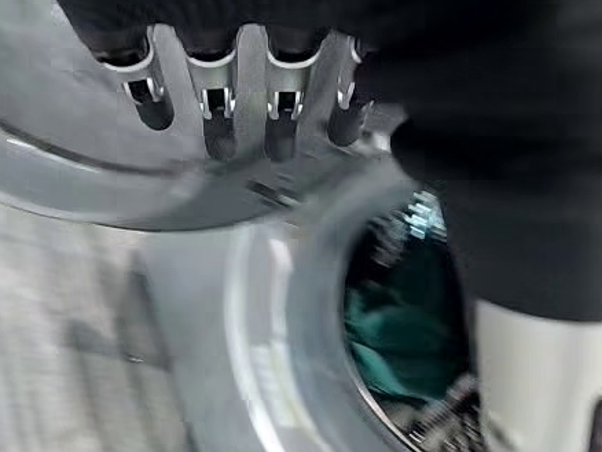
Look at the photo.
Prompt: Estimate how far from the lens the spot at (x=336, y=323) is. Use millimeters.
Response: 467 millimeters.

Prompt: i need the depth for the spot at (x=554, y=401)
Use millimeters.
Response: 76 millimeters.

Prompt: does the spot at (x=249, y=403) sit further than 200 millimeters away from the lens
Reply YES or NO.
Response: YES.

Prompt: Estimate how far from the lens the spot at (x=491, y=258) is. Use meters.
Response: 0.070 meters.

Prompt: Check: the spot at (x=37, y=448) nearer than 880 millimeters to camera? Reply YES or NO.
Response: YES.

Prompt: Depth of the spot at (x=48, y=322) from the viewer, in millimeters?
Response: 556 millimeters.

